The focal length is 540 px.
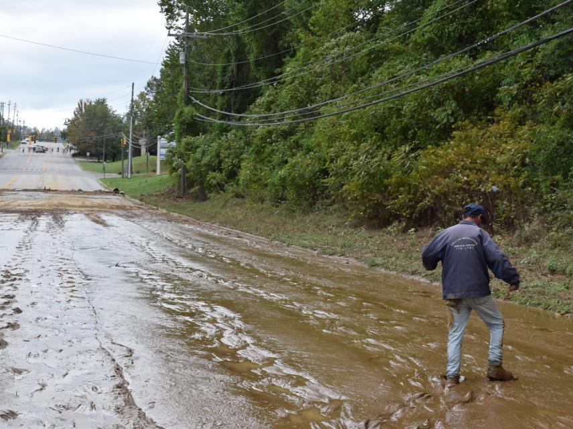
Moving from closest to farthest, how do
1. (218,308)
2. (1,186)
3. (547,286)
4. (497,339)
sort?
1. (497,339)
2. (218,308)
3. (547,286)
4. (1,186)

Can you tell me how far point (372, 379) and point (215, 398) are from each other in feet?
5.38

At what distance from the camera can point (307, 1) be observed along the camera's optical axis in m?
33.0

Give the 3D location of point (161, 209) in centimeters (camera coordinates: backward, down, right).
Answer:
(-3153, -27, -734)

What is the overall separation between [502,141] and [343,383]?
11.5 metres

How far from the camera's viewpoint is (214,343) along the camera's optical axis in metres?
6.54

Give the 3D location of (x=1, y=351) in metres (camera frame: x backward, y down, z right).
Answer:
(-5.88, 1.49, -3.10)

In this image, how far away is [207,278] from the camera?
35.3 feet

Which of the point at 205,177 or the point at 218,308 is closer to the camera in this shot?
the point at 218,308

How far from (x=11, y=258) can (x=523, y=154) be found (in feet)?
41.9

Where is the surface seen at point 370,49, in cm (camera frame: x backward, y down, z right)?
(-2290, -703, 360)

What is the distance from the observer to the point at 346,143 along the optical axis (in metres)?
20.6

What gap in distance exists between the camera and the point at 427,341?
6920mm

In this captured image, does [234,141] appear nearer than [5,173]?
Yes

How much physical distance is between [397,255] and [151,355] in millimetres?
9074

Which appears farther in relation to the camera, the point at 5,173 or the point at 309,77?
the point at 5,173

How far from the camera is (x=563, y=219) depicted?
12.7 m

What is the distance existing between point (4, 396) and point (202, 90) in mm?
39081

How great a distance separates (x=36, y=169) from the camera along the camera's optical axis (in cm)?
7720

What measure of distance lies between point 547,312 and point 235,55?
35744 mm

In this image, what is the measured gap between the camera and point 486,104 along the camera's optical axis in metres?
17.9

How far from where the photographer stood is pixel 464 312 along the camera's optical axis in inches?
222

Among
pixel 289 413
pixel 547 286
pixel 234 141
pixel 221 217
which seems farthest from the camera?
pixel 234 141
